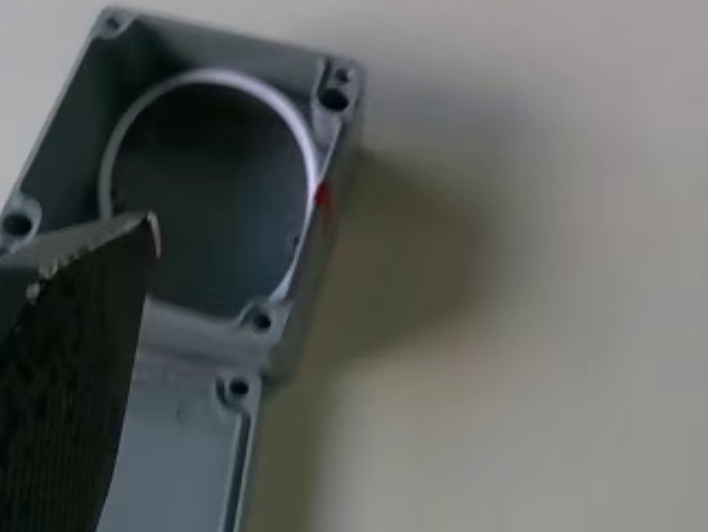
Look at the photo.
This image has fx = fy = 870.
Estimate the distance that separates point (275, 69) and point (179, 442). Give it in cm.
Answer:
About 9.8 centimeters.
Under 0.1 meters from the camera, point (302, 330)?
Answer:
No.
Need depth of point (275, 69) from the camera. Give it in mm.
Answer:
About 225 millimeters.
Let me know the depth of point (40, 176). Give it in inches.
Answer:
About 8.2 inches.
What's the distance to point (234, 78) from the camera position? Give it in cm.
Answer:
About 23.1 centimeters.
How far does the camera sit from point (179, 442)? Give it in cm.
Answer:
About 22.1 centimeters.
